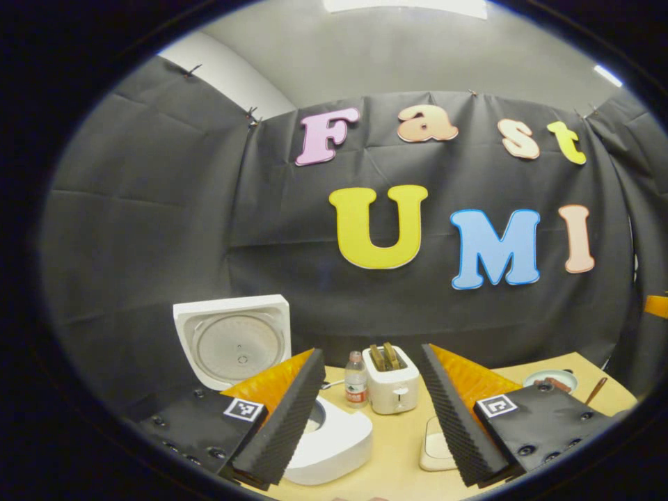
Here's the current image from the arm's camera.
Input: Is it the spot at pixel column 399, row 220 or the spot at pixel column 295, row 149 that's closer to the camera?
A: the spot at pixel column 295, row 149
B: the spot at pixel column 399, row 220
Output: B
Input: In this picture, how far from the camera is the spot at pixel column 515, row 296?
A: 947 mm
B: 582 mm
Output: B
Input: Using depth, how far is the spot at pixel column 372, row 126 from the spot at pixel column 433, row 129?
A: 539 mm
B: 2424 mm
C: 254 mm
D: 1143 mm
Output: C
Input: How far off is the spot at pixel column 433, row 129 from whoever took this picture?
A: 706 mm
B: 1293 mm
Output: A
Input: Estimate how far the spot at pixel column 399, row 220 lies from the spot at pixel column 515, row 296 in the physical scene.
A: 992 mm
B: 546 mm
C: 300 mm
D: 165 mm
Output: B
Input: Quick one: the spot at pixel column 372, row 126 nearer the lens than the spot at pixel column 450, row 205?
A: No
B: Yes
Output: A
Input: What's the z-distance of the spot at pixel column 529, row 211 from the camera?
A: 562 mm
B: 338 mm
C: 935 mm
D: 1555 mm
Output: A
